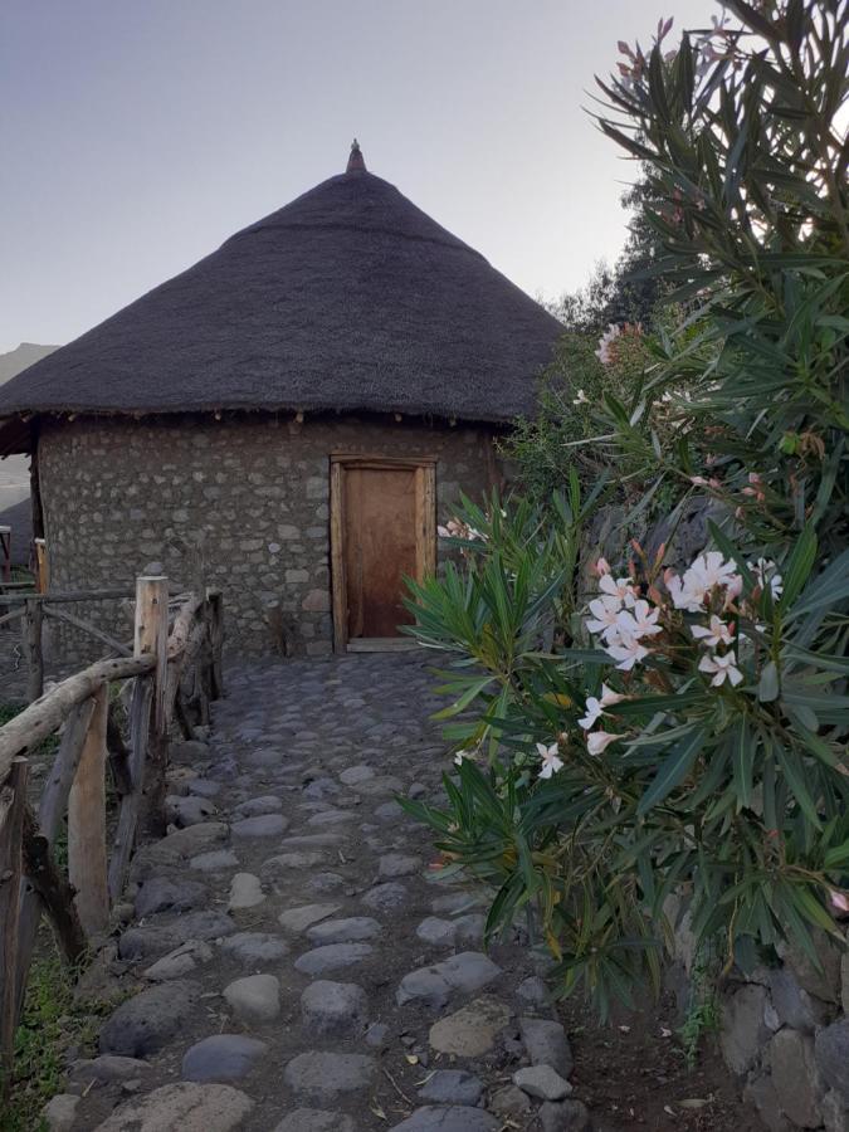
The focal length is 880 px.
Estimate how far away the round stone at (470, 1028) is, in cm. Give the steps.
Endpoints: (433, 1051), (510, 1009)
Real span ≈ 24.6 cm
Apparent span = √((510 − 433)² + (1051 − 1009)²) = 88 px
Depth = focal length × real span / apparent span = 880 × 24.6 / 88 = 246.0 cm
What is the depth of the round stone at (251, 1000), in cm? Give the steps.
Endpoints: (223, 997), (281, 997)
Real span ≈ 17.8 cm
Apparent span = 281 − 223 = 58 px
Depth = focal length × real span / apparent span = 880 × 17.8 / 58 = 270.1 cm
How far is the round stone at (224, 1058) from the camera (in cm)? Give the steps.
Endpoints: (183, 1056), (265, 1056)
Real span ≈ 22.3 cm
Apparent span = 265 − 183 = 82 px
Depth = focal length × real span / apparent span = 880 × 22.3 / 82 = 239.3 cm
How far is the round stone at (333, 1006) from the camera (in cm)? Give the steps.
Endpoints: (300, 1006), (366, 1006)
Real span ≈ 19.7 cm
Apparent span = 366 − 300 = 66 px
Depth = focal length × real span / apparent span = 880 × 19.7 / 66 = 262.7 cm
